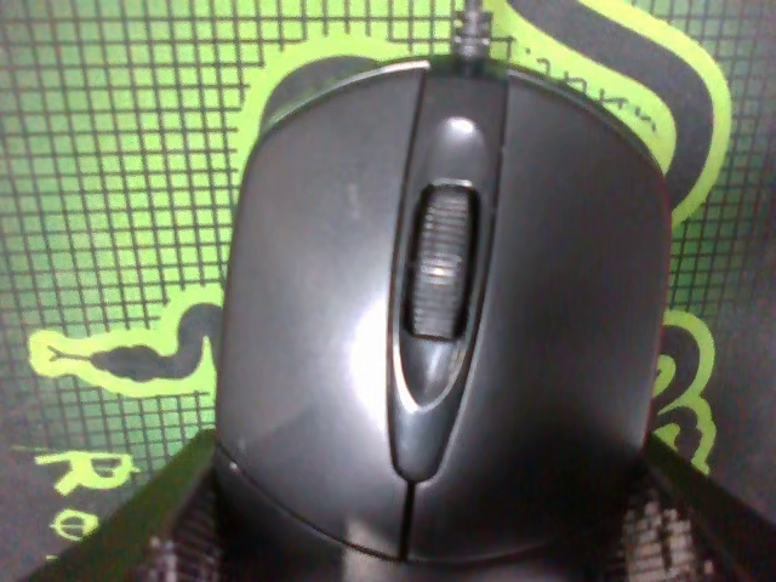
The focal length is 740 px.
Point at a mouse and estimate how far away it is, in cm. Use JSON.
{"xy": [449, 278], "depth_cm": 9.4}
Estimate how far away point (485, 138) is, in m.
0.095
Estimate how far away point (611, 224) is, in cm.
9.8
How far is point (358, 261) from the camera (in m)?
0.095
